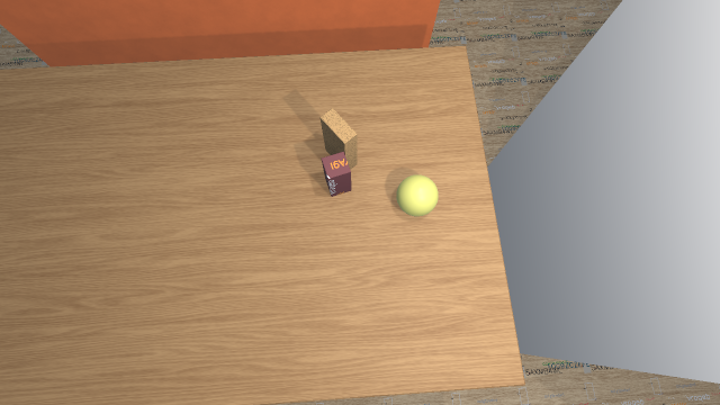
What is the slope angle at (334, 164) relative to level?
0 degrees
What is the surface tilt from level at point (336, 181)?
89 degrees
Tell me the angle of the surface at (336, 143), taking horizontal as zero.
89 degrees
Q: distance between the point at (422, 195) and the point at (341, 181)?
4.9 in
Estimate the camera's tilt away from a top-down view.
18 degrees
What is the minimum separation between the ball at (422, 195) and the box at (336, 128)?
3.3 in
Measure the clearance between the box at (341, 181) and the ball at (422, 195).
2.9 in
